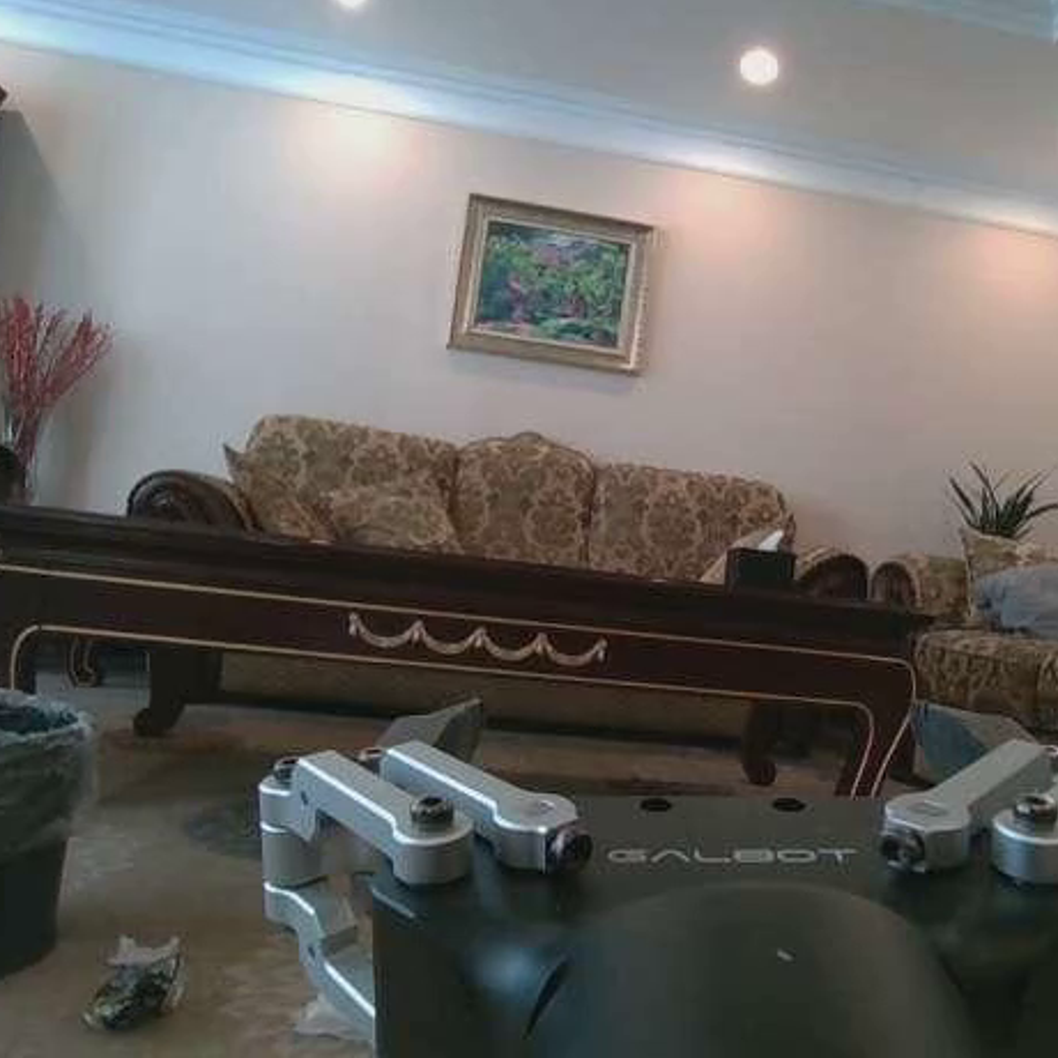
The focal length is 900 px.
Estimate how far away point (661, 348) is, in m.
3.643
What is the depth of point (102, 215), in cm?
331.5
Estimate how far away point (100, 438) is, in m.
3.266
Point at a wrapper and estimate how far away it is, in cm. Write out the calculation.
Location: (134, 983)
Edges: (111, 971), (178, 1002)
Apparent span = √((178 − 111)² + (1002 − 971)²) = 74 px
Actual span ≈ 7.5 cm
Distance from the camera = focal length × actual span ÷ apparent span = 900 × 7.5 ÷ 74 = 91.2 cm
